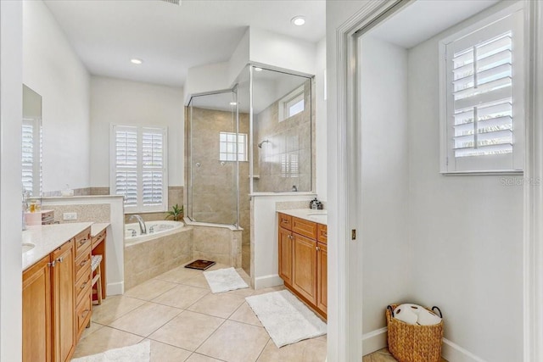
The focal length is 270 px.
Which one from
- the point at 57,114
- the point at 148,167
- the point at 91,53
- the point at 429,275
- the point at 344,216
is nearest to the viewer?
the point at 344,216

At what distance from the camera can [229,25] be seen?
9.78 ft

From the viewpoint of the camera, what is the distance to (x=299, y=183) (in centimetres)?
340

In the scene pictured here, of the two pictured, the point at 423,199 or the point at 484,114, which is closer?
the point at 484,114

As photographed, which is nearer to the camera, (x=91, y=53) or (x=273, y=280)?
(x=273, y=280)

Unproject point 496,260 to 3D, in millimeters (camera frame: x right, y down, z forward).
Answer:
(1321, 468, 1555)

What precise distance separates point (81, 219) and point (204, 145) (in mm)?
2258

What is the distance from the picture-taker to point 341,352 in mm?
1513

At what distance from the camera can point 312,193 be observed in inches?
127

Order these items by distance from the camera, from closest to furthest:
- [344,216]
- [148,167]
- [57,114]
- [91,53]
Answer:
[344,216], [57,114], [91,53], [148,167]

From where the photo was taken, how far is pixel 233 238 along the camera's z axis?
3611mm

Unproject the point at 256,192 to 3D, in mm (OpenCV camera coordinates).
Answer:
(-193, 143, 3439)

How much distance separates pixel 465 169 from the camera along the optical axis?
1691 mm

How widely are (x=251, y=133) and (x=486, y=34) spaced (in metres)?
2.59

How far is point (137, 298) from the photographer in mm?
2730

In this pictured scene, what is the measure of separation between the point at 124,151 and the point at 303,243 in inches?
144

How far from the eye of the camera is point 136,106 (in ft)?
15.2

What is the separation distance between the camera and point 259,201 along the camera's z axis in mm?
3000

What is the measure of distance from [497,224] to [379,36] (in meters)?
1.46

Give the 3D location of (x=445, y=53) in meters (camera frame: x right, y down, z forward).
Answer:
(1.18, -0.86, 1.79)

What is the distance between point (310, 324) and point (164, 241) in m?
2.19

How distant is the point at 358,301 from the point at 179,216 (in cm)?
384

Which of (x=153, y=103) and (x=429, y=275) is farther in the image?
(x=153, y=103)
